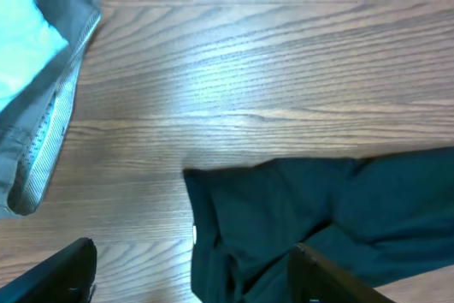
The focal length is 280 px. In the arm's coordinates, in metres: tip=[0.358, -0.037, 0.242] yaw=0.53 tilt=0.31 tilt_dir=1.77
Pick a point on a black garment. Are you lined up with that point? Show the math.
Black garment: pixel (374, 210)
Spot straight below the gripper: (173, 148)
Offset right in the image ≈ 0.267 m
Offset up in the image ≈ -0.081 m
Image right, in the arm's axes = (cos(yaw), sin(yaw)) = (cos(0.53), sin(0.53)) = (0.863, 0.506)
Image up, in the arm's axes = (-sin(yaw), cos(yaw)) = (-0.506, 0.863)
Move = offset right × image right + offset up × image up = 0.267 × (0.863, 0.506) + (-0.081) × (-0.506, 0.863) = (0.271, 0.065) m
New position = tip + move = (0.358, -0.037) + (0.271, 0.065) = (0.629, 0.028) m
Length of the move = √(0.271² + 0.065²) = 0.279 m
Lined up (within 0.02 m)? 0.279 ≥ 0.02, so no
